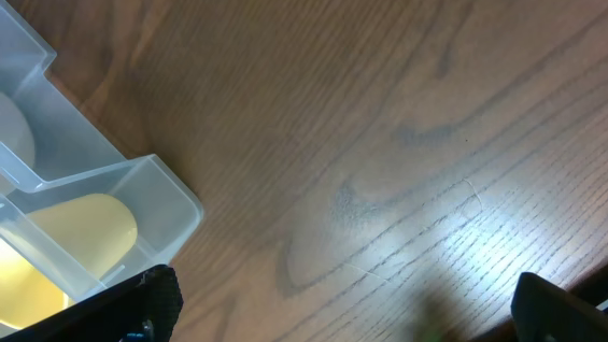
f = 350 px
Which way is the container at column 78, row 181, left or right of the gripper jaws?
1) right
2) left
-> 2
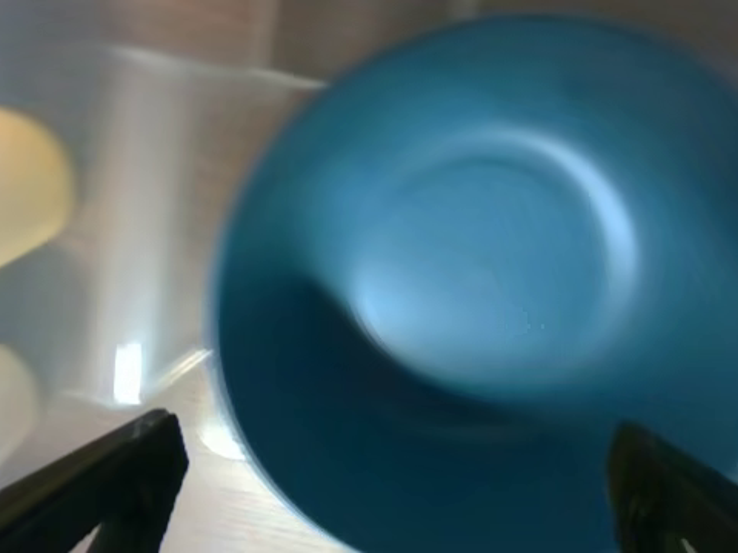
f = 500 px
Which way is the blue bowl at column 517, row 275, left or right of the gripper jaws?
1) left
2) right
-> 2
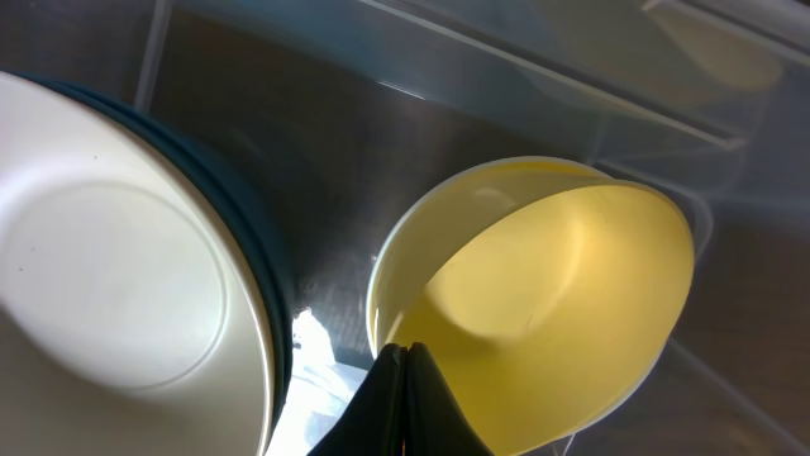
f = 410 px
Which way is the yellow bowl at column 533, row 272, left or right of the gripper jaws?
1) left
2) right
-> 2
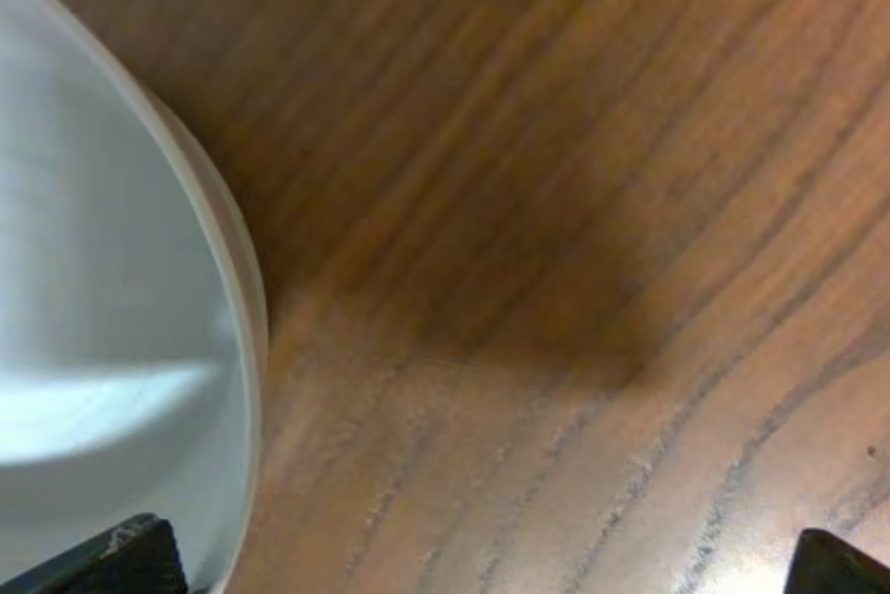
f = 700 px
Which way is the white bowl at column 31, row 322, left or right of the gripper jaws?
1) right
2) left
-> 2
